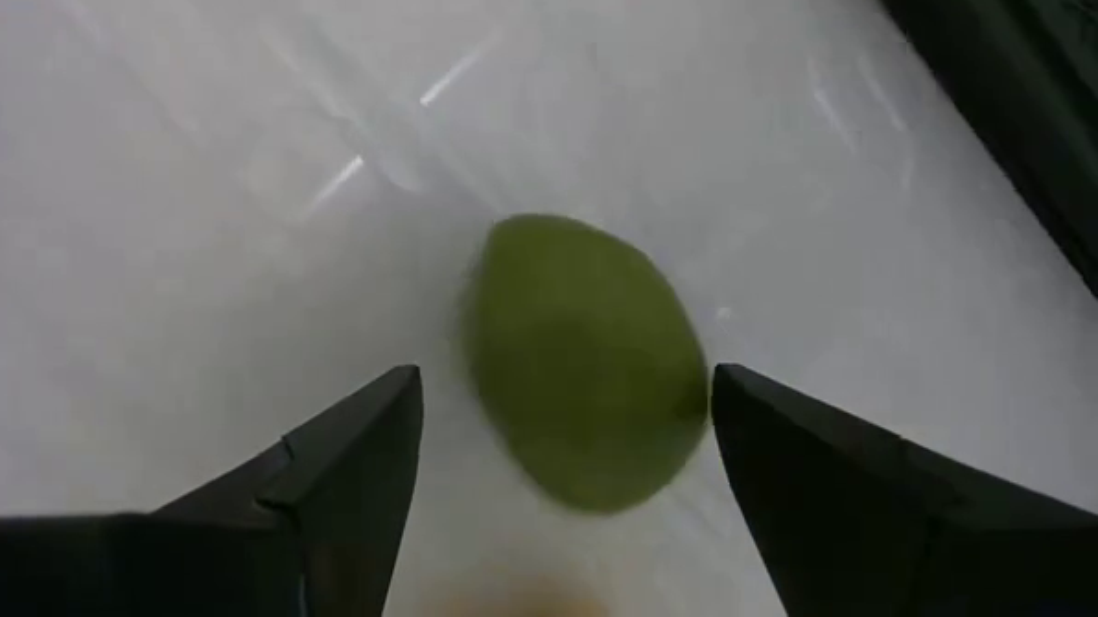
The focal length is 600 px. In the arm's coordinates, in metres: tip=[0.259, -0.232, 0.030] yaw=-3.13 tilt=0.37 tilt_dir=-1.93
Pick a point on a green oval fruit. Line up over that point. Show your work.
Green oval fruit: at (586, 360)
Spot straight below the gripper: (566, 387)
Gap right in the image ≈ 0.004 m
Gap up in the image ≈ 0.005 m
Image right, in the arm's axes = (cos(yaw), sin(yaw)) = (cos(-3.13), sin(-3.13)) = (-1.000, -0.012)
Image up, in the arm's axes = (-sin(yaw), cos(yaw)) = (0.012, -1.000)
Move = gap right × image right + gap up × image up = 0.004 × (-1.000, -0.012) + 0.005 × (0.012, -1.000) = (-0.004, -0.005) m
Goal = tip + move = (0.259, -0.232) + (-0.004, -0.005) = (0.255, -0.237) m
Distance to move = √((-0.004)² + (-0.005)²) = 0.006 m
Lined up already (within 0.02 m)? 0.006 < 0.02, so yes
